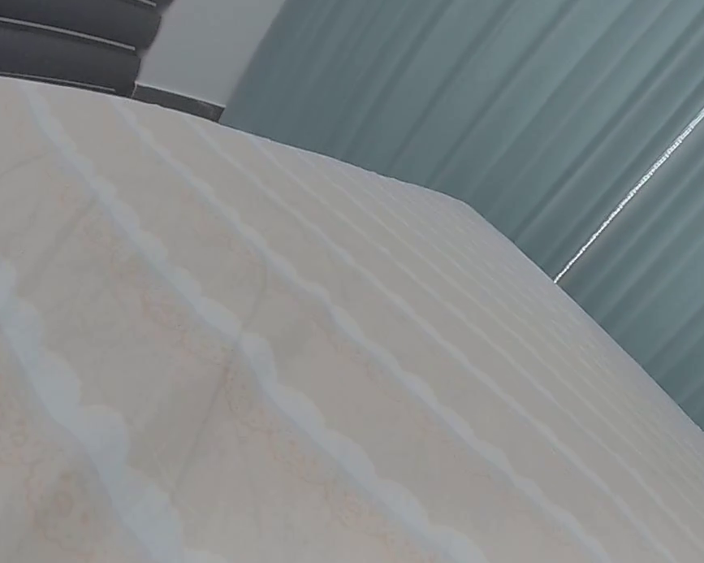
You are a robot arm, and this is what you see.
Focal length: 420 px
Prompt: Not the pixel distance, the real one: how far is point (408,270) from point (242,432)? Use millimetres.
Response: 268 millimetres

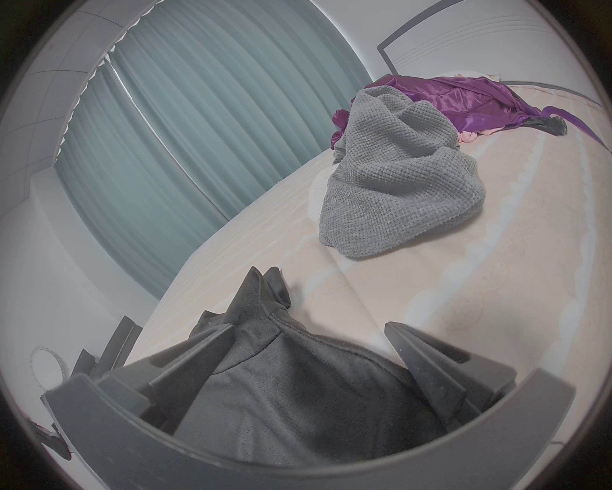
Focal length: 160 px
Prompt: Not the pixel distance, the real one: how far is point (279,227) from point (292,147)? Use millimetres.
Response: 1144 millimetres

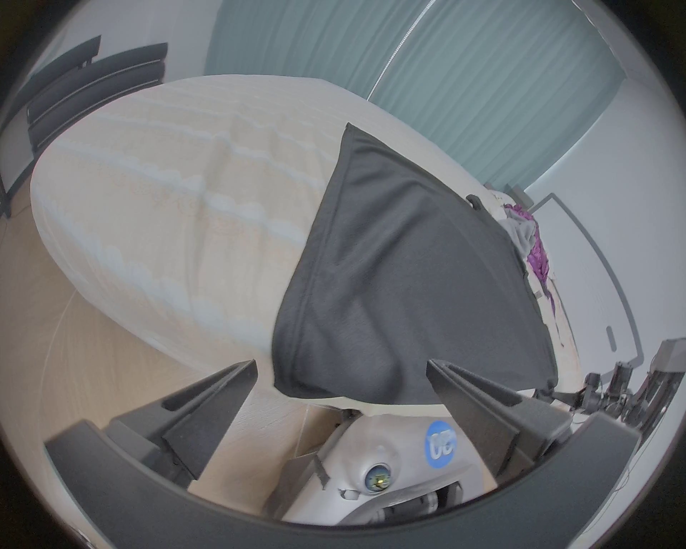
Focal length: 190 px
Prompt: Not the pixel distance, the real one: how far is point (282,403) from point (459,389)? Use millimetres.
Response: 481 millimetres

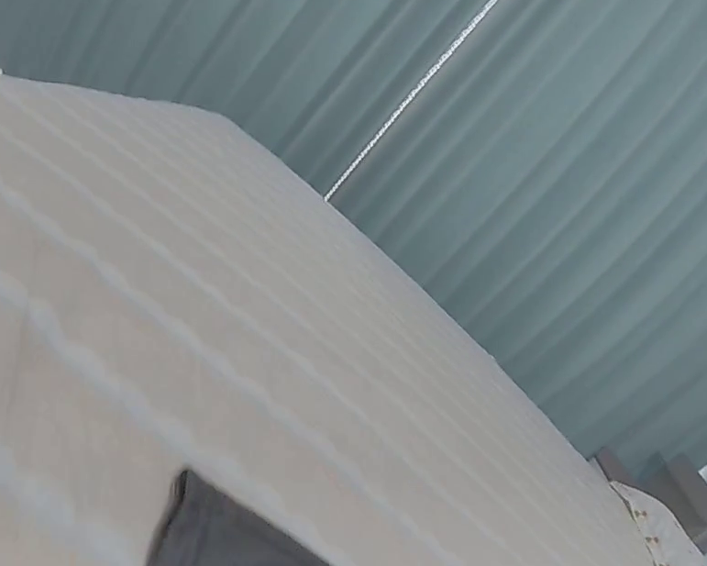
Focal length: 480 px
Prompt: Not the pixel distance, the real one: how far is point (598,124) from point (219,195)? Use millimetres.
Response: 1274 millimetres

